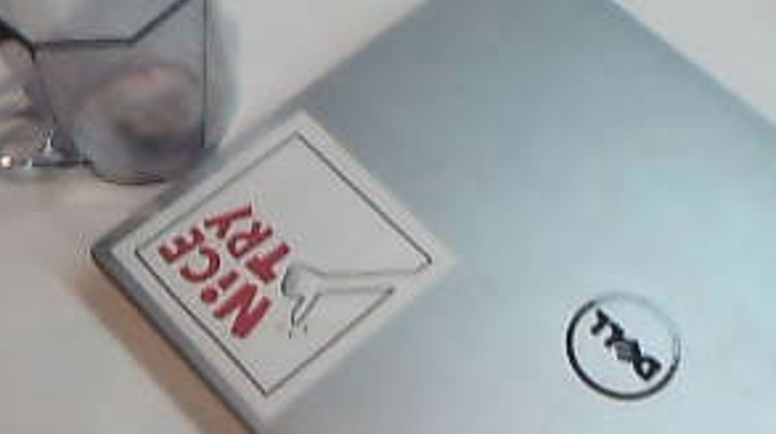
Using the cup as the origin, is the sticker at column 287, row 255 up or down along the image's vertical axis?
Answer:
down
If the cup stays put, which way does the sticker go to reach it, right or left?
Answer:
left
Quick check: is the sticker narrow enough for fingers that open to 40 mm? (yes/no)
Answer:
no
